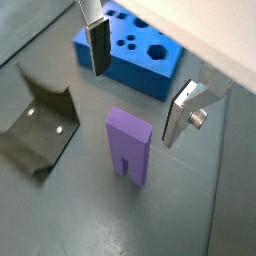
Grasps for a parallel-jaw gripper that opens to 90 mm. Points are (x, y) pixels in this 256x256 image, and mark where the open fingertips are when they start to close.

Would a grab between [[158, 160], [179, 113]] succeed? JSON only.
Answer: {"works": false, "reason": "slips"}

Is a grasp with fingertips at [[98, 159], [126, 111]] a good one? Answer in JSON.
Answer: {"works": true}

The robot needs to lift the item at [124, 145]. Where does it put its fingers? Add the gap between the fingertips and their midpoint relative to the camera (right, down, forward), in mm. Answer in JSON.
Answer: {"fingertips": [[100, 132], [159, 152]], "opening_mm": 80, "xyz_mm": [5, 14, 202]}

